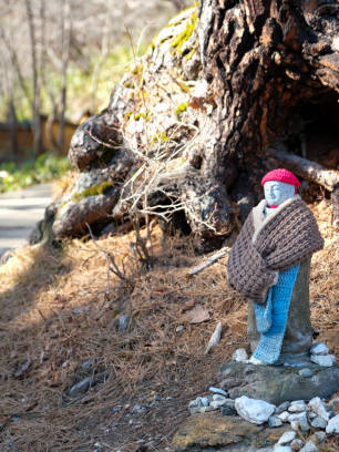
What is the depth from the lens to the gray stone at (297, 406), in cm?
339.0
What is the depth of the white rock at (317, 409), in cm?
335.9
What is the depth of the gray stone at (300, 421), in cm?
327.1
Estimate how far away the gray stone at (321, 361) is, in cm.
364.1
